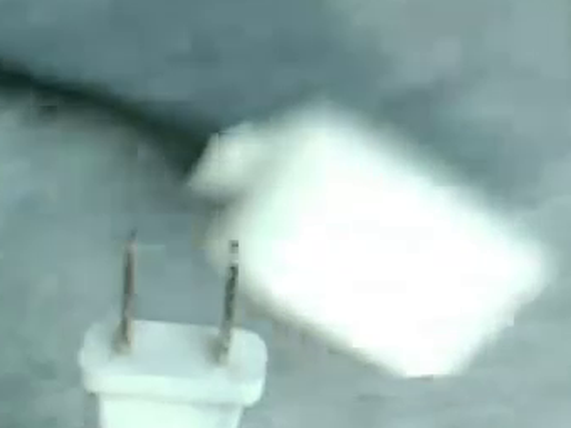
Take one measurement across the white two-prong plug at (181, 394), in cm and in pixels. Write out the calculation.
Actual size ~ 2.5 cm
Endpoints: (99, 416), (264, 374)
Size in the image = sqrt((264 - 99)**2 + (416 - 374)**2) = 170 px
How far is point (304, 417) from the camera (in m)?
0.161
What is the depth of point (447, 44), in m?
0.121
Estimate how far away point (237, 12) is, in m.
0.120
